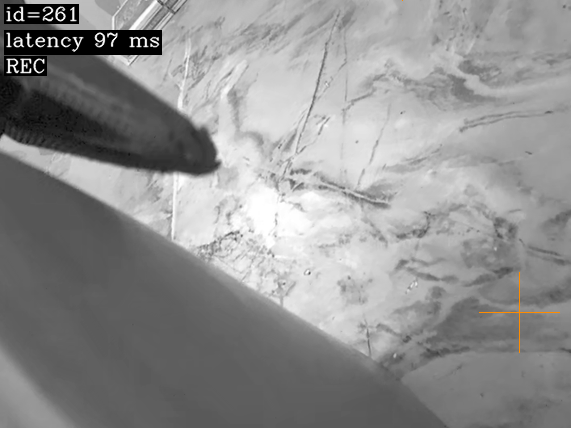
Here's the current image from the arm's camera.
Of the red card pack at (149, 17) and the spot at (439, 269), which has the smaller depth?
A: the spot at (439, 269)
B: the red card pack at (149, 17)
A
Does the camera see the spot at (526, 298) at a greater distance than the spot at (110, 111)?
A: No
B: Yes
B
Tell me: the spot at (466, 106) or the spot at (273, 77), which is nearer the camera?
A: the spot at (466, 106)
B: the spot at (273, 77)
A
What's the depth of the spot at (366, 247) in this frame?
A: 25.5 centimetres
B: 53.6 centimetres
A
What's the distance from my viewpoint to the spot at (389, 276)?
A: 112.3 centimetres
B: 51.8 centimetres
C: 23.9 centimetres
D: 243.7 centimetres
C
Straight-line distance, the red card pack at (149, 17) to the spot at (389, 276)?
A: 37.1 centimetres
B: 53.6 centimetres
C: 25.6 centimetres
A
